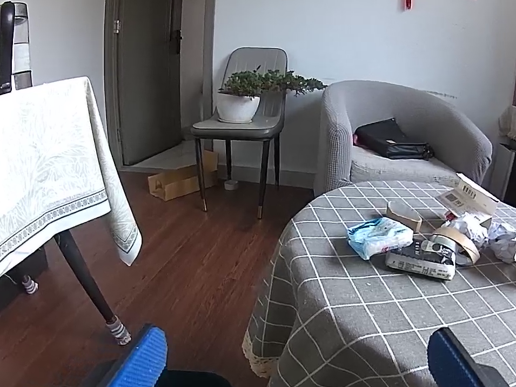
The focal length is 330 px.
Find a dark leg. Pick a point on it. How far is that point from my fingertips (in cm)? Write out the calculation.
Where the fingertips would meet: at (293, 321), depth: about 13.1 cm
Dark leg: at (265, 153), depth: about 149.8 cm
Ahead = object depth - fingertip depth = 149.8 - 13.1 = 136.7 cm
Right of the fingertips: about -13.2 cm
Down from the fingertips: about -40.7 cm
Total distance = sqrt(ahead^2 + right^2 + down^2) = sqrt(136.7^2 + (-13.2)^2 + (-40.7)^2) = 143.2 cm
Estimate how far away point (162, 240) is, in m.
1.38
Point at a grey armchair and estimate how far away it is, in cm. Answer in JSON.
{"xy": [460, 153], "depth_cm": 125.7}
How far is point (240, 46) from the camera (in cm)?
167.8
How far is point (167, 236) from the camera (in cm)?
141.1
